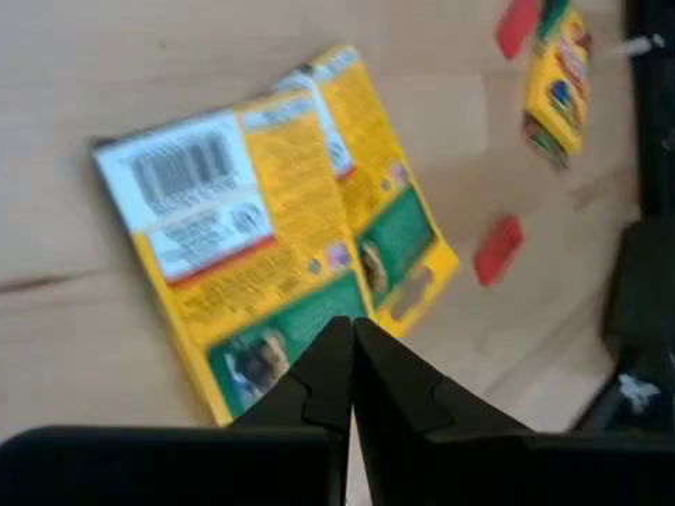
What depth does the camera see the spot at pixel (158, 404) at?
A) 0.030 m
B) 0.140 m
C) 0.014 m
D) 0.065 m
B
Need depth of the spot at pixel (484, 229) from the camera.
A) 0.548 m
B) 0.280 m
B
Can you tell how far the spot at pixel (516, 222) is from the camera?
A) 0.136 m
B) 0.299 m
B
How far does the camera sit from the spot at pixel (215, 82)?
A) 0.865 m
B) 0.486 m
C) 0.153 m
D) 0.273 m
C
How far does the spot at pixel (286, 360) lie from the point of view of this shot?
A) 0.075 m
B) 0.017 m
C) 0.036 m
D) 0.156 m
D
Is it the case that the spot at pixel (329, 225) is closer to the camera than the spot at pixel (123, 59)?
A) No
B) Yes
A
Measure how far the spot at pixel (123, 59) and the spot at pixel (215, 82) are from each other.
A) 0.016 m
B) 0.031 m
B
